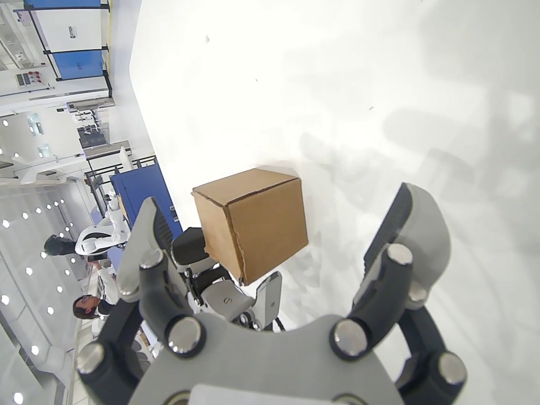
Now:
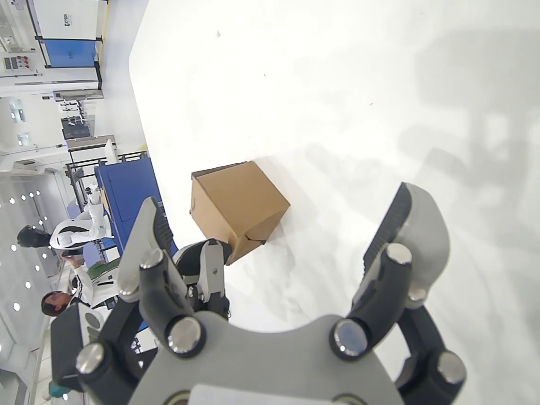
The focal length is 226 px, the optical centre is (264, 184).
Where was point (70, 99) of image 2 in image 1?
[84, 108]
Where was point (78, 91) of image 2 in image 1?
[90, 101]
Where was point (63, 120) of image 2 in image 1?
[79, 130]
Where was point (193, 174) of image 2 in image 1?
[194, 189]
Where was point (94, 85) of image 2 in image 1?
[105, 93]
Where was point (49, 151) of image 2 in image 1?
[69, 160]
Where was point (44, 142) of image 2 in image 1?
[63, 153]
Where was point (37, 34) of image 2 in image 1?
[45, 49]
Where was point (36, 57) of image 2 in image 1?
[47, 71]
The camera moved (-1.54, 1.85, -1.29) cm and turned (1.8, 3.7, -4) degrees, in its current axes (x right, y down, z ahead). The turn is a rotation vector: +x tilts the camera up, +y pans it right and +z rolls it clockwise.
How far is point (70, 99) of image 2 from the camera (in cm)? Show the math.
In image 1: (84, 108)
Lens distortion: too large to triangulate
Depth by eye ≈ 462.8 cm
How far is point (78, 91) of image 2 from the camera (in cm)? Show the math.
In image 1: (90, 101)
Lens distortion: too large to triangulate
Depth by eye ≈ 468.4 cm
